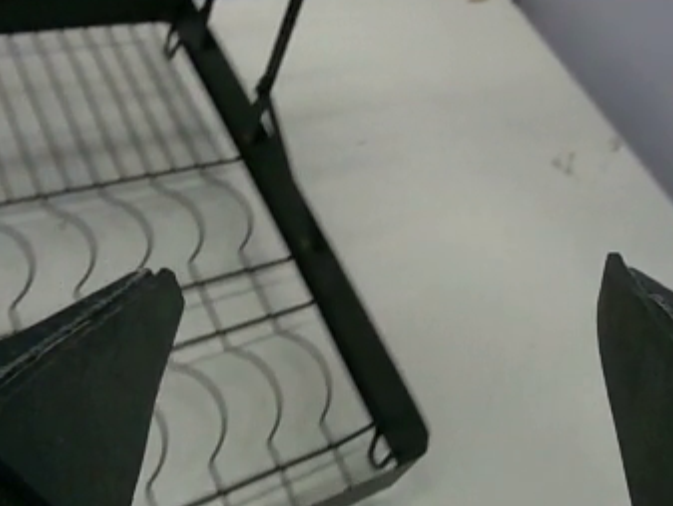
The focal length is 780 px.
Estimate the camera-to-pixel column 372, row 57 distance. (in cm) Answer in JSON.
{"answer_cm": 72.0}
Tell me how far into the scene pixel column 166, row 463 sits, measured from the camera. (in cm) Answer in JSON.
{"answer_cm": 45.2}
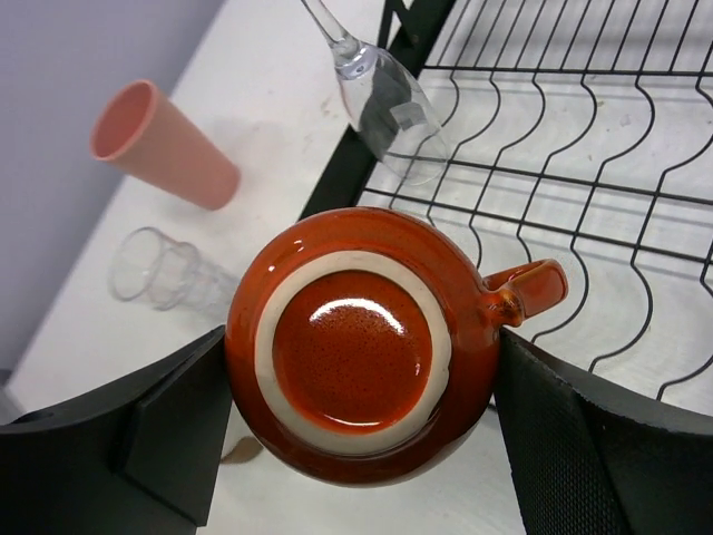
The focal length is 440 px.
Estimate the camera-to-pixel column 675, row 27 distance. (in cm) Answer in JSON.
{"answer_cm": 31.5}
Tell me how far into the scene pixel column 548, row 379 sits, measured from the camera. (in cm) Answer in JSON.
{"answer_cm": 9.7}
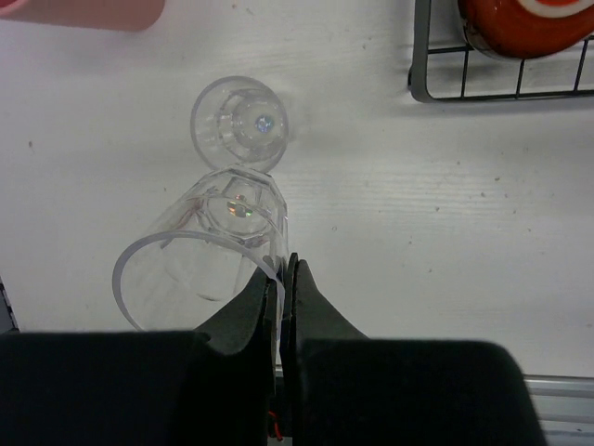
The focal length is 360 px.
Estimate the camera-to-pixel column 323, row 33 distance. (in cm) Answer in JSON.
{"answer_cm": 26.8}
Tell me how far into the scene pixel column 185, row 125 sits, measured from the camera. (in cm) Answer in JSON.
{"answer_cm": 30.3}
